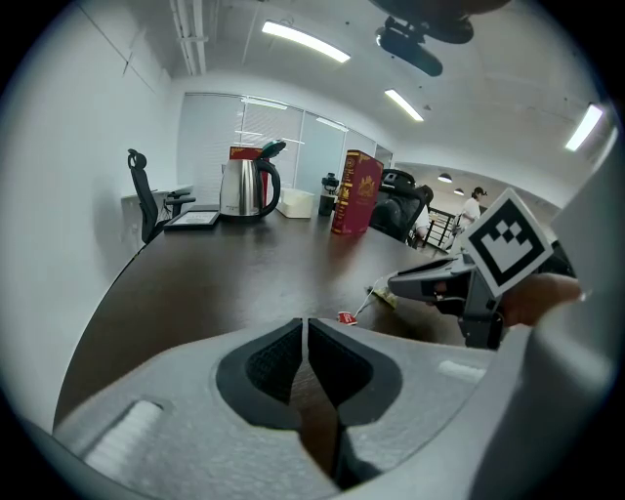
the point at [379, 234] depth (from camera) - 0.58 m.
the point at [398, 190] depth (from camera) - 0.88 m.
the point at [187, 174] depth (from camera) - 1.91 m.
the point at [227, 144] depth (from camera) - 2.01 m.
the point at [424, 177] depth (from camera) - 4.17 m.
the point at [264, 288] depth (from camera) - 0.21 m.
